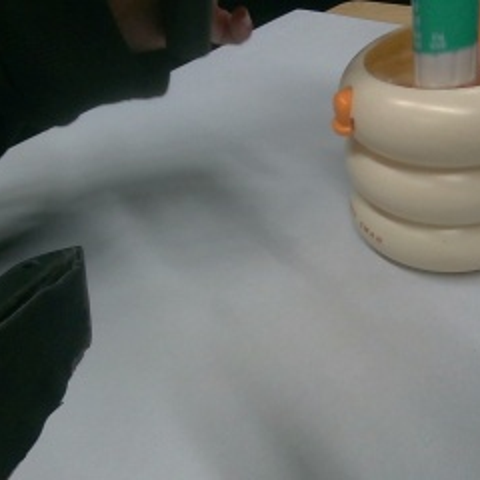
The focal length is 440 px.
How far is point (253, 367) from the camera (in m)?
0.213
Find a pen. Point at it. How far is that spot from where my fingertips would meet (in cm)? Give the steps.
Where the fingertips would meet: at (289, 264), depth ≈ 11.2 cm
Pen: at (451, 23), depth ≈ 16.7 cm
Forward = object depth - fingertip depth = 16.7 - 11.2 = 5.5 cm
Right of the fingertips ≈ 6.7 cm
Down from the fingertips ≈ -9.0 cm
Straight-line distance = √(forward² + right² + down²) = √(5.5² + 6.7² + (-9.0)²) = 12.5 cm
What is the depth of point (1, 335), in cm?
6.2
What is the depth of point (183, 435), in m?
0.196
